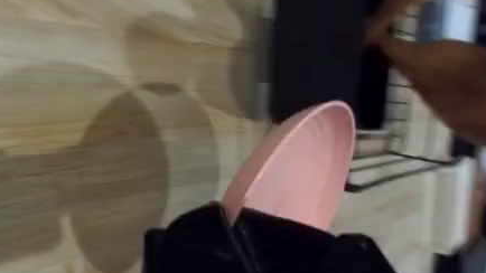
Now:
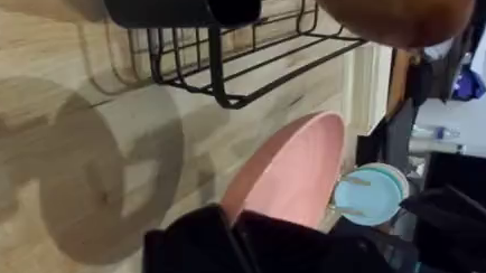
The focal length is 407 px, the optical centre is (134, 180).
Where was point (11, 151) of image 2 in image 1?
[187, 197]
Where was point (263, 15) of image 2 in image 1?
[359, 133]
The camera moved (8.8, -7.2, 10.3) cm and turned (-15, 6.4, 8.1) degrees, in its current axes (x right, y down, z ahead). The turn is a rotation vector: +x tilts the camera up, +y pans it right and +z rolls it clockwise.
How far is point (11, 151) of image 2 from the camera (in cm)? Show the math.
Match in image 1: (187, 197)
Lens distortion: small
Corrected for the turn = (187, 197) rotated by (15, -6.4, -8.1) degrees = (136, 85)
Shift in x = 136 − 11 = 125 px
Pixels from centre = 136 − 134 = 2 px
Depth = (focal length × move right − pixels from centre × move ahead) / shift = (407 × 8.8 − 2 × 10.3) / 125 = (3581.6 − 20.6) / 125 = 3561 / 125 = 28.5 cm
